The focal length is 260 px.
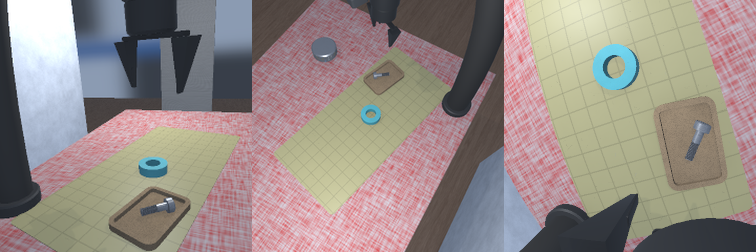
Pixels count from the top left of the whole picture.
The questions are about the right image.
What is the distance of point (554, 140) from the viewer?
1.315ft

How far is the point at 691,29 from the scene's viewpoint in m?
0.324

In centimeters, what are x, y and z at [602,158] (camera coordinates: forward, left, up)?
(38.3, 4.2, -4.8)

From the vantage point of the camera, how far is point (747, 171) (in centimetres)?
33.4

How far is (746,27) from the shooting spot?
305 mm

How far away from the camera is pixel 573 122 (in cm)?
38.6

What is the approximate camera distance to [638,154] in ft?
1.207

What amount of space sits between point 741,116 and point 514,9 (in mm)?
411

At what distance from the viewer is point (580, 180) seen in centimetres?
39.8

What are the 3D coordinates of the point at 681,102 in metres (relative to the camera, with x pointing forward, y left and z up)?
(0.331, -0.067, 0.031)

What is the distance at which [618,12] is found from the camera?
345mm
